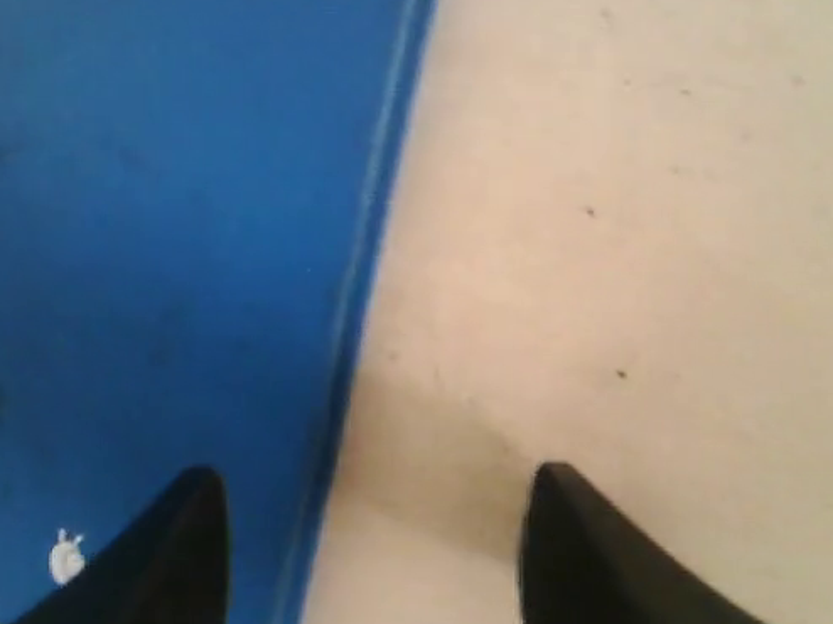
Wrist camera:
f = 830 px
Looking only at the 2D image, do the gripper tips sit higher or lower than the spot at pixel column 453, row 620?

higher

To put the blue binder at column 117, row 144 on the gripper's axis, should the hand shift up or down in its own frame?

up

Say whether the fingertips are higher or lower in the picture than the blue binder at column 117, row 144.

lower

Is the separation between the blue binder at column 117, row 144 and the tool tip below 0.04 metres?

no

